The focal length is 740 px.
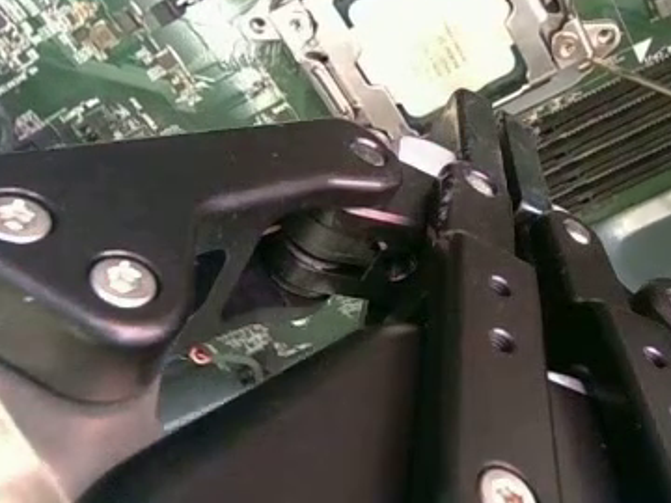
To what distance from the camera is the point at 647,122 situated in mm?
235

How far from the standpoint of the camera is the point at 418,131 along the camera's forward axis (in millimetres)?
239

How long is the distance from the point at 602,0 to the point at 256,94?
0.381 feet

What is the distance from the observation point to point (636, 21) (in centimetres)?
21.7

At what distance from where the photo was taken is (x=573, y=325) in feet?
0.33

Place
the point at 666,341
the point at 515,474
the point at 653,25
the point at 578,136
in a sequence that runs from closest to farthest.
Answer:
1. the point at 515,474
2. the point at 666,341
3. the point at 653,25
4. the point at 578,136

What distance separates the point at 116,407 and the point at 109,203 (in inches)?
0.82

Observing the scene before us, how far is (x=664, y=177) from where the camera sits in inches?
9.71

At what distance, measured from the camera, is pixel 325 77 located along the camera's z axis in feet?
0.77

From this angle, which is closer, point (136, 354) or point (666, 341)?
point (136, 354)

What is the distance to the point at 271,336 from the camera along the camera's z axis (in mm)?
304

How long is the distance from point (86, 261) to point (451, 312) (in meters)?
0.04

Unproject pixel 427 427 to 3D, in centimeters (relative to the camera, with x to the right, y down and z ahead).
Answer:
(0.9, 1.7, 7.2)

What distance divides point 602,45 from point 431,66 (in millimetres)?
56

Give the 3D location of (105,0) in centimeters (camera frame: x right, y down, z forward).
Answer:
(-7.2, -7.9, 23.4)

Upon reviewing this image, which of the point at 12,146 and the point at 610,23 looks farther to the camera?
the point at 12,146

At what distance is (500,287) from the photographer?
9.3 centimetres

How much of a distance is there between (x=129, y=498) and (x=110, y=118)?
215mm

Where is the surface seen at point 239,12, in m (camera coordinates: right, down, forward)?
(-0.030, -0.075, 0.230)

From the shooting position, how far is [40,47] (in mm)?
245

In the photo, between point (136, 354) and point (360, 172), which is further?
point (360, 172)

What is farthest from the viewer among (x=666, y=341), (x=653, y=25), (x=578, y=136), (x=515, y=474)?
(x=578, y=136)

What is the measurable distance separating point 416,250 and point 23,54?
18.5 centimetres
